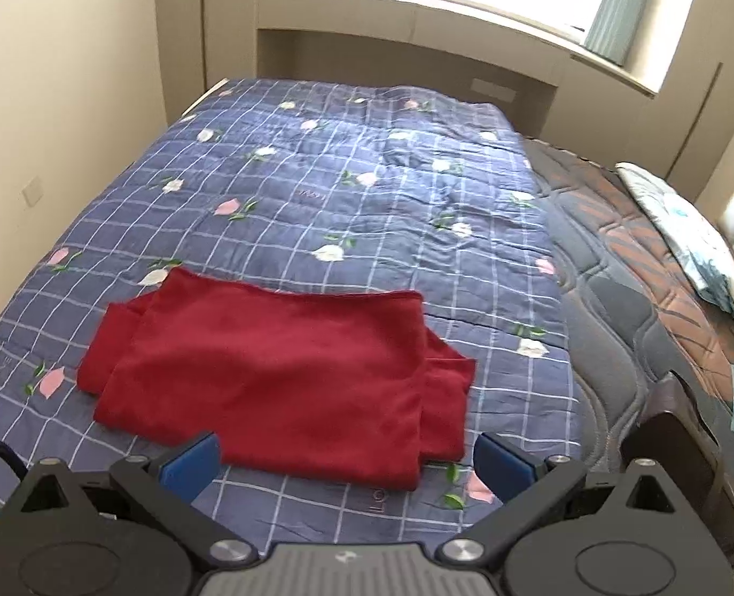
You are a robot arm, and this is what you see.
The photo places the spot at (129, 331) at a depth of forty-eight centimetres.
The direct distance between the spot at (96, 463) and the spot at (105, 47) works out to one hundred seventy-six centimetres.
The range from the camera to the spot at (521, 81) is one hundred eighty-five centimetres.
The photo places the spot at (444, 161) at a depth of ninety-two centimetres.
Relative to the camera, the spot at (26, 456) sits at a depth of thirty-four centimetres.
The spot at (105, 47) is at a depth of one hundred nineteen centimetres.
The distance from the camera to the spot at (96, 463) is thirty-seven centimetres.
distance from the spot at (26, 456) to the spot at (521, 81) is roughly two hundred forty-four centimetres
